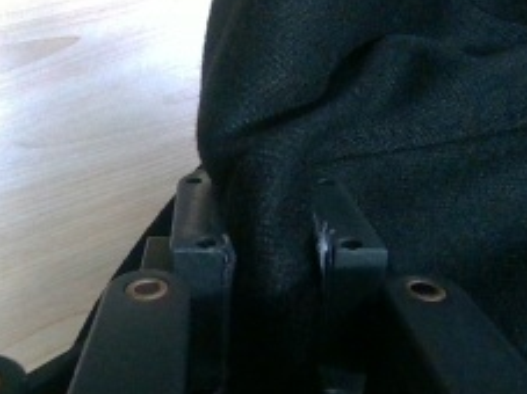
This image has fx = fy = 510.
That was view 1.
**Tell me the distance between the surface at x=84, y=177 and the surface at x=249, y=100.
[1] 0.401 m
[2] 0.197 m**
[2] 0.197 m

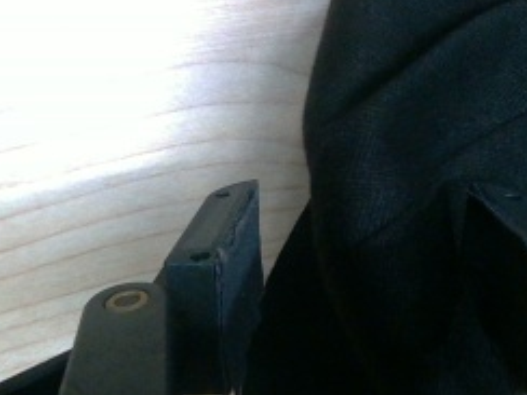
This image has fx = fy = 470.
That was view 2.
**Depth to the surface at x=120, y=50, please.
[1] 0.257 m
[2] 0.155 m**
[2] 0.155 m

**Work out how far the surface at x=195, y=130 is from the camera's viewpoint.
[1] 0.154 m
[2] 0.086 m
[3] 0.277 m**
[1] 0.154 m

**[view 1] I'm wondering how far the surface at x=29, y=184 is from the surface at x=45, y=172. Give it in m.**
0.011 m

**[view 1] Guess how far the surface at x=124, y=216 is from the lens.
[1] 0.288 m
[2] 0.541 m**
[1] 0.288 m

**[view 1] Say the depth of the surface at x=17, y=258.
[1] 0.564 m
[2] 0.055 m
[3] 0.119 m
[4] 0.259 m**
[4] 0.259 m

